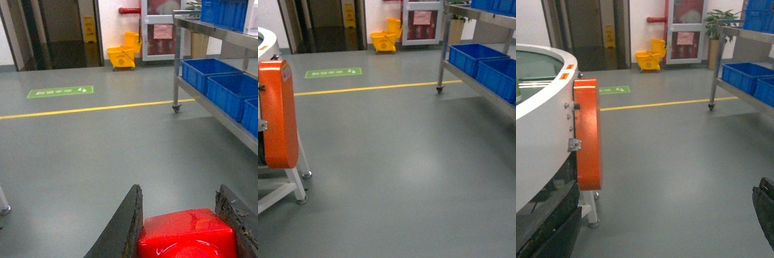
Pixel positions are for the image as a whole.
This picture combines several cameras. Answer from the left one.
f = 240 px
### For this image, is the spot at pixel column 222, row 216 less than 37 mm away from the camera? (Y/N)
N

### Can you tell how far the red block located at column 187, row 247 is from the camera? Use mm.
75 mm

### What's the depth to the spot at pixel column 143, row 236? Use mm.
113 mm

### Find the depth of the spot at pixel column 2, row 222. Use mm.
1422 mm

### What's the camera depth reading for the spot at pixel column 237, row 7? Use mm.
1505 mm

